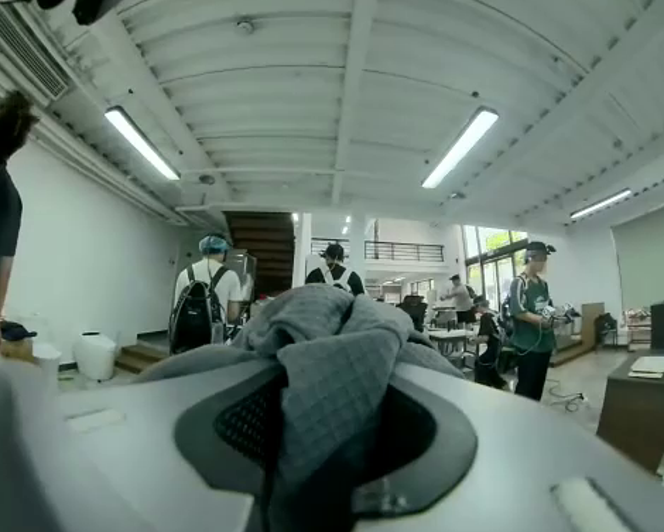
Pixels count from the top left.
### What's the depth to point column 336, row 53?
41.6 in

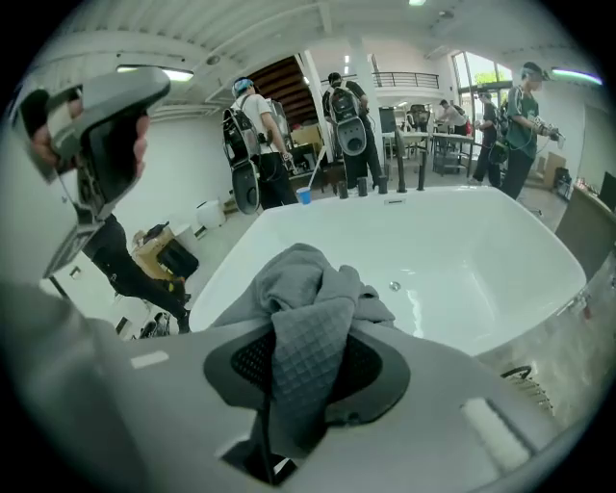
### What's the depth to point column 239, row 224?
97.0 in

